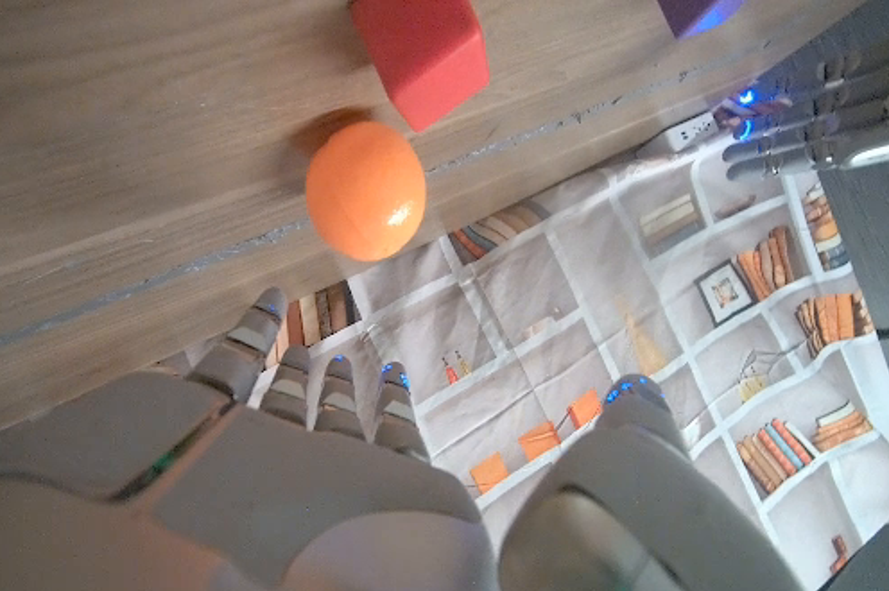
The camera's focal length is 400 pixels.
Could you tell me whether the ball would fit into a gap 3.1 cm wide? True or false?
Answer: false
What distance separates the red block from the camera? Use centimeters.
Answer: 15.1
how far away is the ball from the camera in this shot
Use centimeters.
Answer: 21.4
